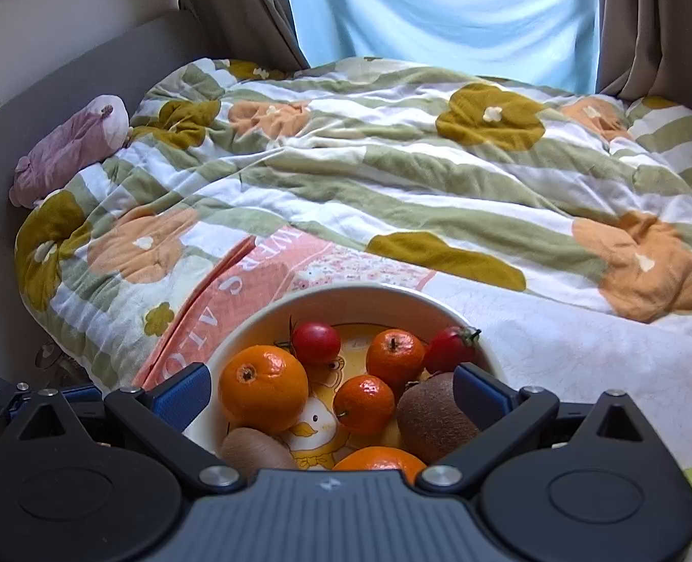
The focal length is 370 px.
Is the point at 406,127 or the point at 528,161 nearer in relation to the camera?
the point at 528,161

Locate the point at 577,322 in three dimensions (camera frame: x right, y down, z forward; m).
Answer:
(0.187, 0.034, 0.263)

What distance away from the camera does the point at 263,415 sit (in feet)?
0.681

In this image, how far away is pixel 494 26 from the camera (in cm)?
102.6

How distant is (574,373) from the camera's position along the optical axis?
231mm

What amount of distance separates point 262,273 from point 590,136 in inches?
28.53

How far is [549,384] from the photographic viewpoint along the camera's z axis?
0.756ft

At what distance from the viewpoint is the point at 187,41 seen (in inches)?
46.02

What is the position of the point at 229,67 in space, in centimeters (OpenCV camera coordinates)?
(-41.0, -76.6, 115.5)

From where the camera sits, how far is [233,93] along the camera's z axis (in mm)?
1047

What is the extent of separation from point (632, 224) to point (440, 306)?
55.7 centimetres

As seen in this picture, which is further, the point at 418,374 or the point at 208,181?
the point at 208,181

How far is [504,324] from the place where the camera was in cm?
27.0

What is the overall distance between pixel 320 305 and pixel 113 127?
2.937ft

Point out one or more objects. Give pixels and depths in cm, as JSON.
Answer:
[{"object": "purple plush toy", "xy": [69, 150], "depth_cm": 75.5}, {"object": "bowl", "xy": [354, 297], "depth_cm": 27.3}, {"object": "grey headboard", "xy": [69, 96], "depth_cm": 81.9}, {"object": "kiwi", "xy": [433, 416], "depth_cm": 18.9}]

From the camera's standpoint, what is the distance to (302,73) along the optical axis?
124.3 cm

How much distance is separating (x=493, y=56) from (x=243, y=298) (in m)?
1.288

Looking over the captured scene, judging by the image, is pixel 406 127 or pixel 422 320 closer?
pixel 422 320
